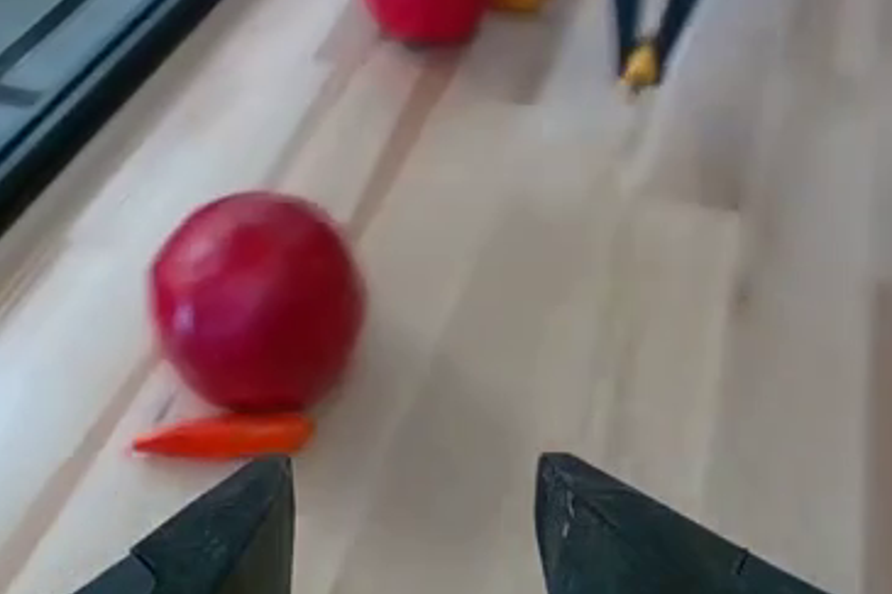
1. If you index the photo as a matrix with rows counted from the top, does the red tomato at (x=257, y=284) sit in an earlier row than the thin orange carrot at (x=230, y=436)?
Options: yes | no
yes
2. If the image centre were the origin and the x-axis pointed right, would the thin orange carrot's x value be negative or positive?
Options: positive | negative
negative
3. If the camera pans left, does the thin orange carrot leave the frame earlier or later than whatever is at the centre right now?
Options: later | earlier
later
